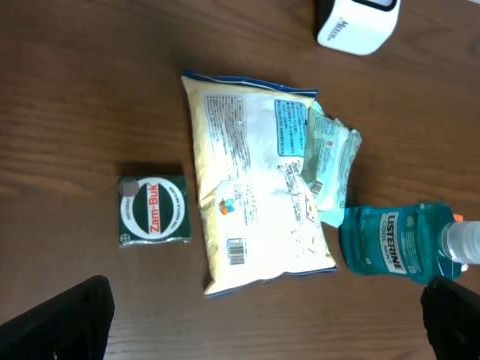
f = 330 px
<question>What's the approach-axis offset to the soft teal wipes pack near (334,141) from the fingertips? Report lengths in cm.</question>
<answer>27.3</answer>
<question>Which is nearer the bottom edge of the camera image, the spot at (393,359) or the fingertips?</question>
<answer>the spot at (393,359)</answer>
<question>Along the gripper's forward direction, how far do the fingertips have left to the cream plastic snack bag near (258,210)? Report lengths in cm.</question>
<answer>19.3</answer>
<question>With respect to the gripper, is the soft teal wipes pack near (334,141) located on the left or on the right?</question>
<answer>right</answer>
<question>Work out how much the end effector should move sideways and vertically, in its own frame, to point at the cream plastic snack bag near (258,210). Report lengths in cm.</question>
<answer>left: 0.6 / down: 8.9</answer>
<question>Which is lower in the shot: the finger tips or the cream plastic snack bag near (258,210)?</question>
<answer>the finger tips</answer>
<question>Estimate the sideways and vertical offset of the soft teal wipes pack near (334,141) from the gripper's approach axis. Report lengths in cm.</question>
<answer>right: 7.7 / down: 4.8</answer>
